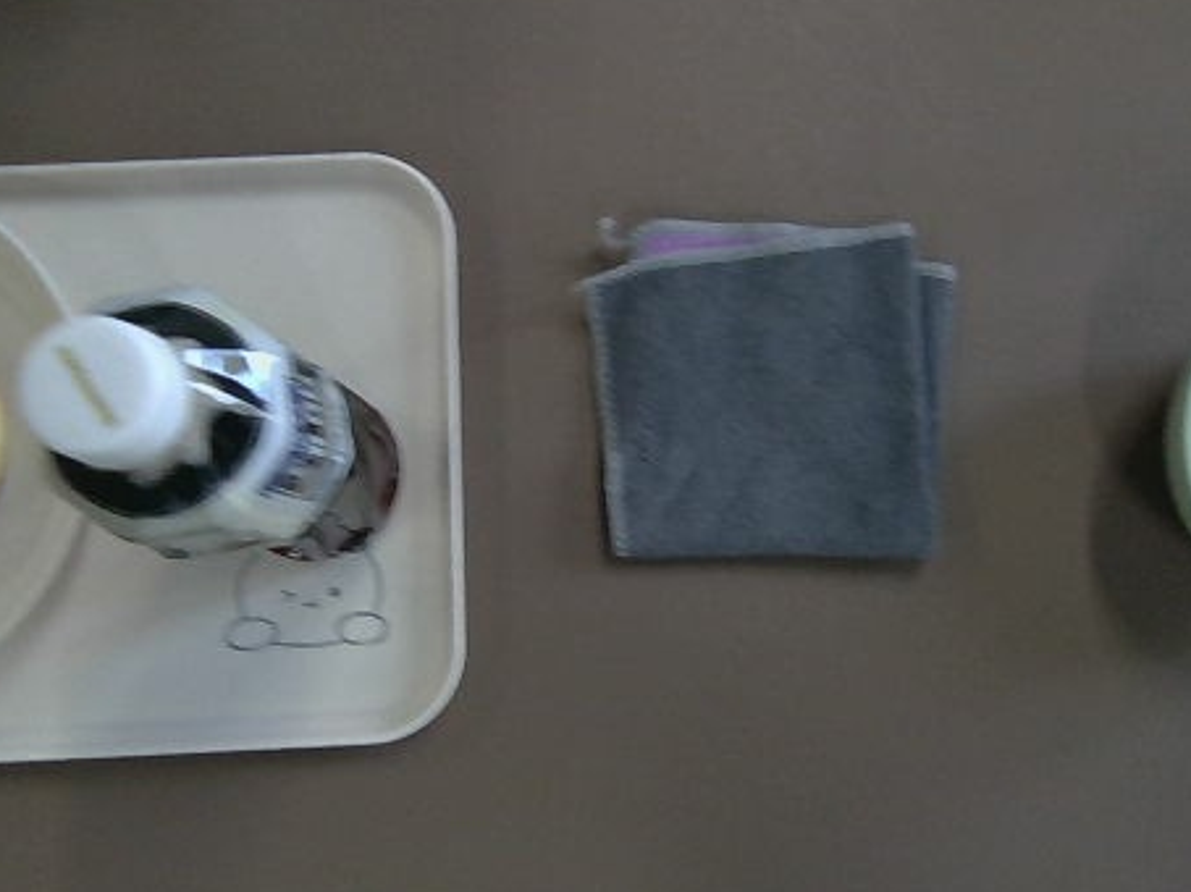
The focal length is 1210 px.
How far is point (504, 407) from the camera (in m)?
0.47
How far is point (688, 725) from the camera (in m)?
0.46
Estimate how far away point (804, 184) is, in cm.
47.3
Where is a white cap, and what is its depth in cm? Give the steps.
Position in the image: (106, 397)
Edges: (83, 463), (129, 323)
Apparent size = sqrt((129 - 83)^2 + (463 - 323)^2) = 147 px
True size ≈ 3.1 cm
Distance from the camera = focal length * true size / apparent size = 1210 * 3.1 / 147 = 25.5 cm
